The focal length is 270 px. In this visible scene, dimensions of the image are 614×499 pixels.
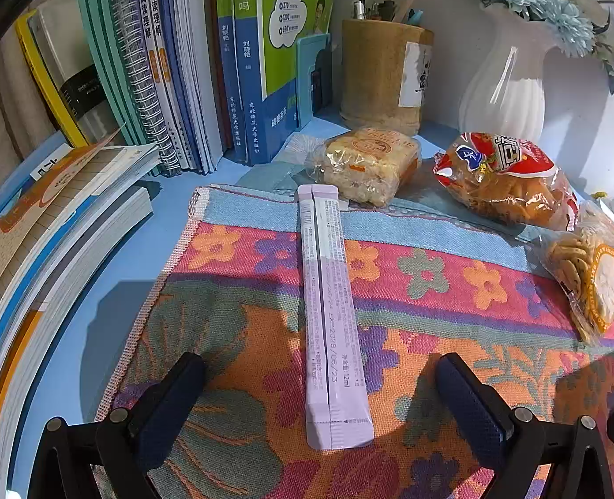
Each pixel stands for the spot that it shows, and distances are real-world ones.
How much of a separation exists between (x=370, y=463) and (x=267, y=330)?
0.068 metres

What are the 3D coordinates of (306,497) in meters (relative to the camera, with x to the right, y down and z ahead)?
(-0.001, 0.085, 0.065)

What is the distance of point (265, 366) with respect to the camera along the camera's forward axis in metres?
0.099

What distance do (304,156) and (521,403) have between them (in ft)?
0.735

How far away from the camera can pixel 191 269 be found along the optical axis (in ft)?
0.423

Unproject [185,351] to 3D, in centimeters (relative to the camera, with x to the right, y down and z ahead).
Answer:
(-5.3, 4.3, 10.3)

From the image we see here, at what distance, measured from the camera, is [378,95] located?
0.218m

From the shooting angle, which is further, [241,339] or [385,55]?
[385,55]

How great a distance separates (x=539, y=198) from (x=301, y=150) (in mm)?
186

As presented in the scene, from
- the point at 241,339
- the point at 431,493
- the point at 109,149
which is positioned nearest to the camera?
the point at 431,493

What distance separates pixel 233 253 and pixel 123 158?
0.393 ft

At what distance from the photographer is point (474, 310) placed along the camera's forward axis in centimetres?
11.1

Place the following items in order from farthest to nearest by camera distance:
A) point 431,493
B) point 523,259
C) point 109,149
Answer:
1. point 109,149
2. point 523,259
3. point 431,493

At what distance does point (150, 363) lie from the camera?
9.8 cm

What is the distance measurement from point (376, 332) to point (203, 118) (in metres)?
0.187

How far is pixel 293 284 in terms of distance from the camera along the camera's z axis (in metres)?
0.123

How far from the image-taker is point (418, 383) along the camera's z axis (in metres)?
0.092

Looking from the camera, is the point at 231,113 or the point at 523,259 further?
the point at 231,113

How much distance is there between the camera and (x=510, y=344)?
0.097m

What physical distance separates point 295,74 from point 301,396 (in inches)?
9.64

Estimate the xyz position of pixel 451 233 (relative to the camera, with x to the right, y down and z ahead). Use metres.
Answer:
(0.083, -0.011, 0.141)

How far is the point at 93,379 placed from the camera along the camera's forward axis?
103mm

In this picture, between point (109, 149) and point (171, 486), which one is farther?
point (109, 149)
